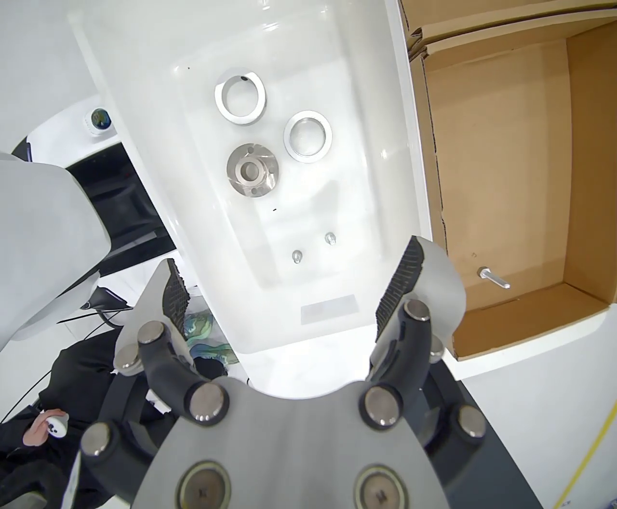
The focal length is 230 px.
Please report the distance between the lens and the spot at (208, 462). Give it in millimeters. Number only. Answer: 48
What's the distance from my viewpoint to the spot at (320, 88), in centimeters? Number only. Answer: 22.5
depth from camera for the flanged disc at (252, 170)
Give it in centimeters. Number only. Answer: 23.9
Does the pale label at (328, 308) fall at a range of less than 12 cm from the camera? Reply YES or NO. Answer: NO
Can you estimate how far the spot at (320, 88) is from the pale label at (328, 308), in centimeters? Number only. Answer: 22.5
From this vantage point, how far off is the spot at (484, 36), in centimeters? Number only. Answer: 15.1
